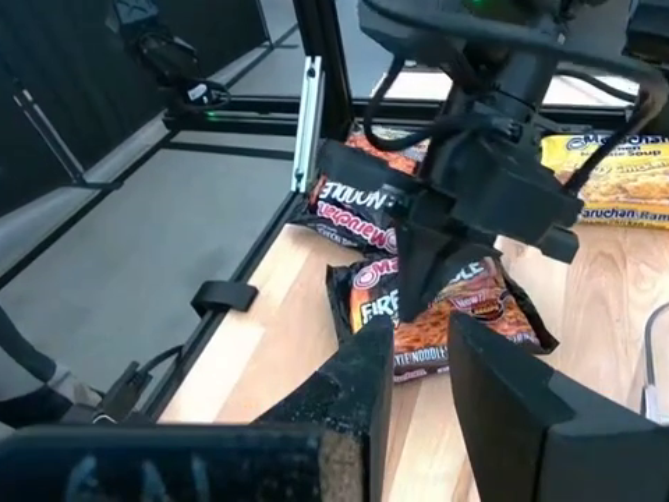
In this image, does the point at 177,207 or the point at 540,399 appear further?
the point at 177,207

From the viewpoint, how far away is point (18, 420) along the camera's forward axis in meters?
0.802

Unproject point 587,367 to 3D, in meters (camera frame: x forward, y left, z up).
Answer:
(0.305, -0.180, -0.083)

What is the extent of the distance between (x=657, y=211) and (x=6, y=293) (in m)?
2.077

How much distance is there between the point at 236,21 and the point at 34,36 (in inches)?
45.79

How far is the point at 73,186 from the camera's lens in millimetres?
2263

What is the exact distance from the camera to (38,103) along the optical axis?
6.879 ft

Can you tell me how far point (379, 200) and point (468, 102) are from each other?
16.5 centimetres

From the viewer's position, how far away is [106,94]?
7.653 ft

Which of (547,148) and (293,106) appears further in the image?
(293,106)

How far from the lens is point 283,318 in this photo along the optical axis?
1.302 feet

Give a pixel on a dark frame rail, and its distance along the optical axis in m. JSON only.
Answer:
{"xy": [322, 50], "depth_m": 0.501}

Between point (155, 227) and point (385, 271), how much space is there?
5.621ft

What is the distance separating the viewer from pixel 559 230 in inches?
11.07

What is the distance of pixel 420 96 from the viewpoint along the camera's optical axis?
606 mm

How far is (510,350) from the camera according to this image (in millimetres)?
80

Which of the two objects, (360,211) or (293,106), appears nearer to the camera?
(360,211)

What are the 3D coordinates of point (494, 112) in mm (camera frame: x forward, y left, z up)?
(256, -93, 81)
